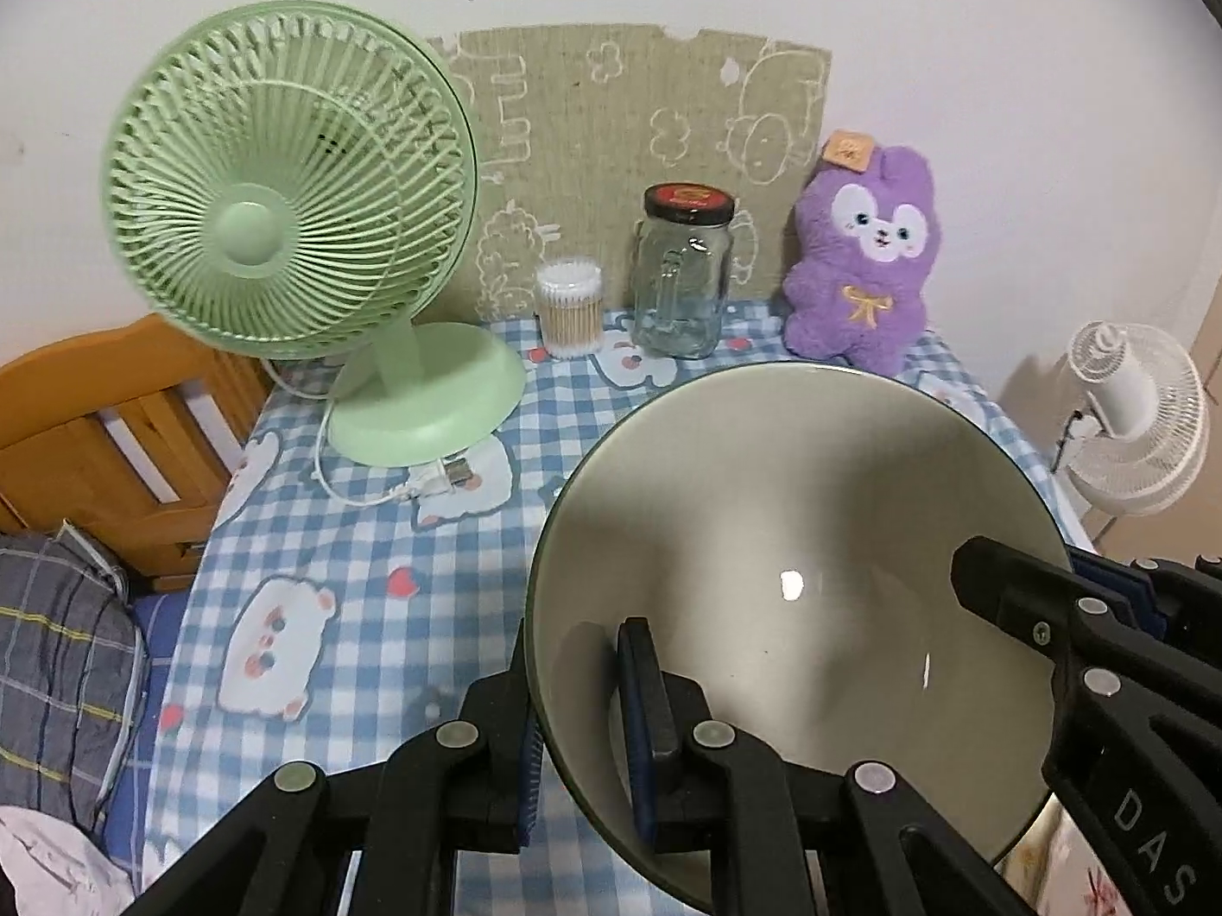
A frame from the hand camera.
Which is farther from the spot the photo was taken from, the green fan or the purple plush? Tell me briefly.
The purple plush, I'd say.
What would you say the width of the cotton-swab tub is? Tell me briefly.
Best guess: 53 millimetres.
